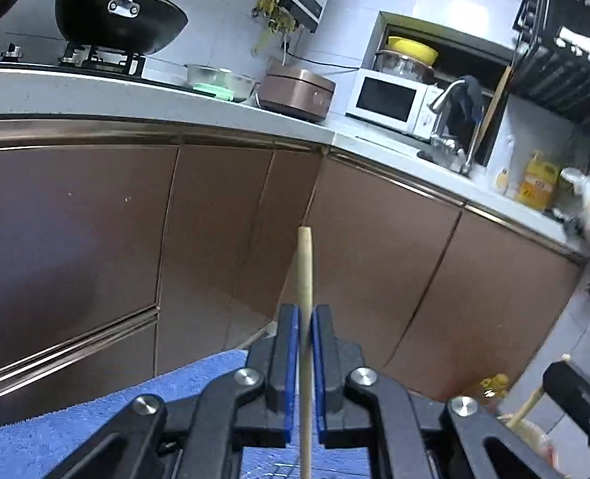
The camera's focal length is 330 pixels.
yellow bottle pixel - x=536, y=187
true distance the spot at pixel x=424, y=337 to the spot at pixel x=286, y=240 - 546 mm
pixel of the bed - no bed in view
brown cabinet doors pixel - x=46, y=232
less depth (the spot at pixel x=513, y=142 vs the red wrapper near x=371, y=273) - not in this picture
estimated depth of the spot at pixel x=171, y=147 - 450 mm
can see the brown cooker - yep
